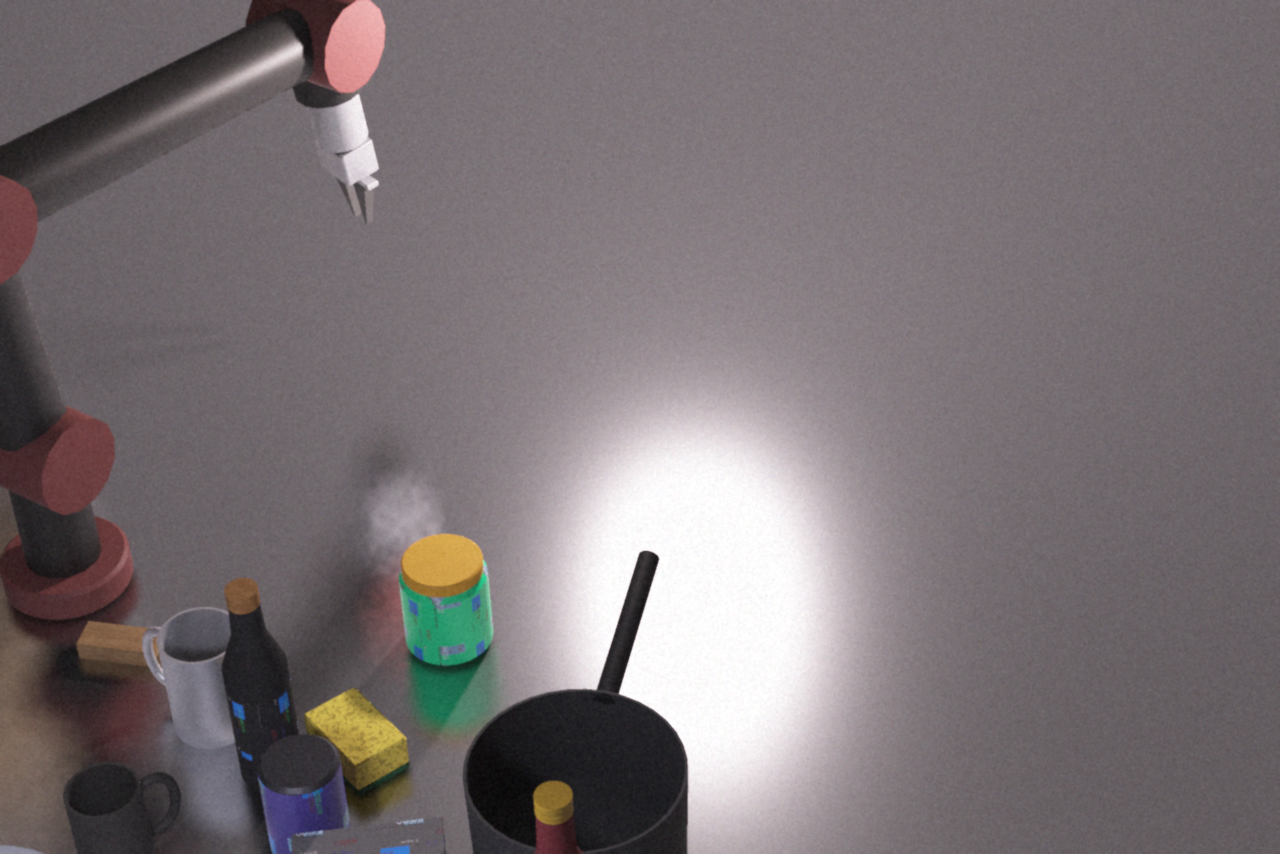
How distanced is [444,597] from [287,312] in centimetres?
65.9

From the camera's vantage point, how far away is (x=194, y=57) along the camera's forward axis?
2435 millimetres

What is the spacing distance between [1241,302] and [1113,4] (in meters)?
0.726

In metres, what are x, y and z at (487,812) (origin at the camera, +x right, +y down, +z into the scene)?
(-0.140, 0.355, 2.224)

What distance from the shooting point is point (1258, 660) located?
2378mm

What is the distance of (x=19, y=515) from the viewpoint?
7.974 feet

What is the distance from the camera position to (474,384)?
9.068ft

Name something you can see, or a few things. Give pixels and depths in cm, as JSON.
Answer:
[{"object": "jar", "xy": [445, 599], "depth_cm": 234.7}, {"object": "pot", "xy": [587, 754], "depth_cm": 225.7}]

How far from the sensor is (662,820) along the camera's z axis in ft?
6.832

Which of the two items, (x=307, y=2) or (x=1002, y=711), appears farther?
(x=307, y=2)

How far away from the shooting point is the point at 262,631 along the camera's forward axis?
7.156 ft

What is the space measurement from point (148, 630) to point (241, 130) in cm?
107.3

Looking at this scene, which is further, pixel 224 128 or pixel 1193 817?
pixel 224 128

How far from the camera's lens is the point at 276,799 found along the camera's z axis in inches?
84.25

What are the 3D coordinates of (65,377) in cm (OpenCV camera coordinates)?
(-66.5, -5.7, 279.6)

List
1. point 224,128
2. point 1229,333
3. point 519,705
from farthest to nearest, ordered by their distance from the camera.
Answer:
point 224,128, point 1229,333, point 519,705

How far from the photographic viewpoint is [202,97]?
94.70 inches

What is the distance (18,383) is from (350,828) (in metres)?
0.546
